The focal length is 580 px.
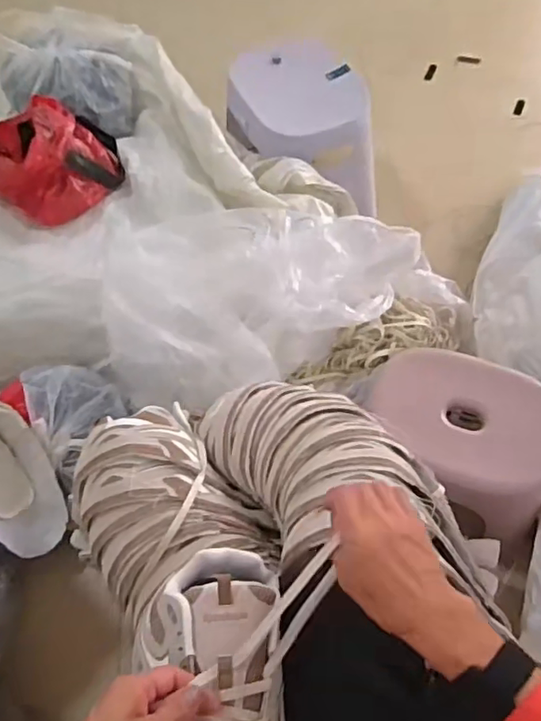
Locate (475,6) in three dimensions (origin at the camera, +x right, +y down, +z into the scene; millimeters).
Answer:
(560, -939, 1694)

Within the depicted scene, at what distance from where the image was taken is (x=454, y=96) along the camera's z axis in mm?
1504

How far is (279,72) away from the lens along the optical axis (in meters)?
1.161

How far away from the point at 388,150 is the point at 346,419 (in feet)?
3.109

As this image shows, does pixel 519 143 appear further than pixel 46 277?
Yes

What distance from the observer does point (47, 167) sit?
1.035 meters

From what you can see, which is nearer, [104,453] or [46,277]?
[104,453]

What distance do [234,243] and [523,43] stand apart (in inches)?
46.12

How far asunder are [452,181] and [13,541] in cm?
114.7

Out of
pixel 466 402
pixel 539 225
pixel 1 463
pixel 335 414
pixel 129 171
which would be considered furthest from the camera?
pixel 129 171

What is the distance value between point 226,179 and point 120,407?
443 mm

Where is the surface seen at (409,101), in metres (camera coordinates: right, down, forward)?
(0.339, -0.614, 1.493)

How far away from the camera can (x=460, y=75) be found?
154.3 cm

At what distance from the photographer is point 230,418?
709mm

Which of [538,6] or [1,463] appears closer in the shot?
[1,463]

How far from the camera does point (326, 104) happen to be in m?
1.113

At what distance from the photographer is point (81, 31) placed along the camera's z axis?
1285 millimetres

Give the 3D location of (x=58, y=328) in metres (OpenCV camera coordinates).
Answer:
(-0.363, -0.048, 1.038)

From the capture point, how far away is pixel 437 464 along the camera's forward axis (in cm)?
77.8

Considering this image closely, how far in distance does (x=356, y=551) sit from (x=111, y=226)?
833mm

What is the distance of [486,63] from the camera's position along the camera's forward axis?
1.563 m

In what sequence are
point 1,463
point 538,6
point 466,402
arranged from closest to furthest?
point 466,402 < point 1,463 < point 538,6

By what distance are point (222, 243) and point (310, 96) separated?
1.239 feet
